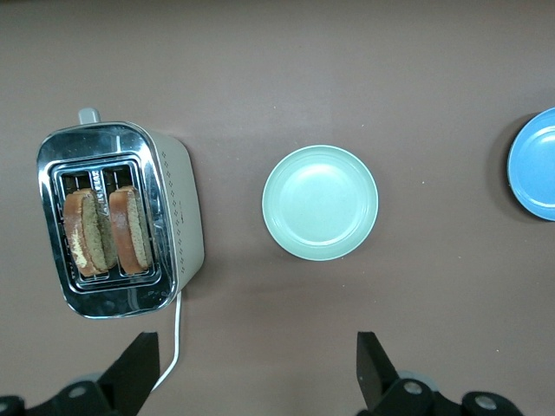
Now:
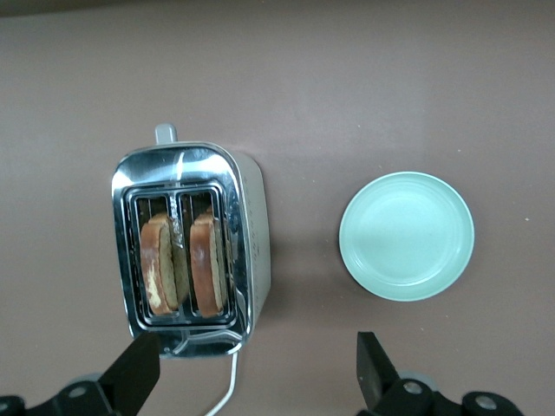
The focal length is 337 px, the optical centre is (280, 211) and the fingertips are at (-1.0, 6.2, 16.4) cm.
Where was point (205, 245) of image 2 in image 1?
[123, 208]
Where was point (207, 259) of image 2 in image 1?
[125, 221]
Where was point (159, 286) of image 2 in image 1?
[84, 247]
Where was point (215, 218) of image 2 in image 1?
[135, 188]
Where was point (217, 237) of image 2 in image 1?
[138, 205]
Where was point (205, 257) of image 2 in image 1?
[124, 219]
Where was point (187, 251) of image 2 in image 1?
[110, 217]
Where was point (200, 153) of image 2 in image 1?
[117, 131]
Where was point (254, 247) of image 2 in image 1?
[176, 214]
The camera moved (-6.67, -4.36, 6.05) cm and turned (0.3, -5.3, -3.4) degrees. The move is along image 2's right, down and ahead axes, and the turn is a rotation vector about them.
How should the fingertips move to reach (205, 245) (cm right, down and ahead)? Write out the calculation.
Same point in image 1: (123, 208)
Lens distortion: small
Without the rotation = (123, 208) rotated by (-0.3, 5.3, 3.4) degrees = (160, 202)
Parallax in x = 160 − 205 = -45 px
Pixels from centre = 160 − 280 = -120 px
Depth = (focal length × move right − pixels from centre × move ahead) ÷ parallax = (337 × (-6.67) − (-120) × 6.05) ÷ (-45) = (-2247.79 − (-726)) ÷ (-45) = -1521.79 ÷ (-45) = 33.8 cm
Right of the camera = (x − centre x) × depth ÷ focal length = (205 − 280) × 33.8 ÷ 337 = -7.5 cm
Down from the camera = (y − centre y) × depth ÷ focal length = (245 − 211) × 33.8 ÷ 337 = 3.4 cm
Offset = (right, down, depth) − fingertips = (-7.5, 3.4, 33.8) − (-1.0, 6.2, 16.4) = (-6.5, -2.8, 17.4) cm
Between the fingers? no
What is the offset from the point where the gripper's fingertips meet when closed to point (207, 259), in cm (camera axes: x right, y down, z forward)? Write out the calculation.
Same point in image 1: (125, 221)
Lens distortion: small
Without the rotation = (125, 221) rotated by (-0.3, 5.3, 3.4) degrees = (161, 214)
Parallax in x = 161 − 207 = -46 px
Pixels from centre = 161 − 280 = -119 px
Depth = (focal length × move right − pixels from centre × move ahead) ÷ parallax = (337 × (-6.67) − (-119) × 6.05) ÷ (-46) = (-2247.79 − (-719.95)) ÷ (-46) = -1527.84 ÷ (-46) = 33.2 cm
Right of the camera = (x − centre x) × depth ÷ focal length = (207 − 280) × 33.2 ÷ 337 = -7.2 cm
Down from the camera = (y − centre y) × depth ÷ focal length = (259 − 211) × 33.2 ÷ 337 = 4.7 cm
Offset = (right, down, depth) − fingertips = (-7.2, 4.7, 33.2) − (-1.0, 6.2, 16.4) = (-6.2, -1.5, 16.8) cm
Between the fingers? no
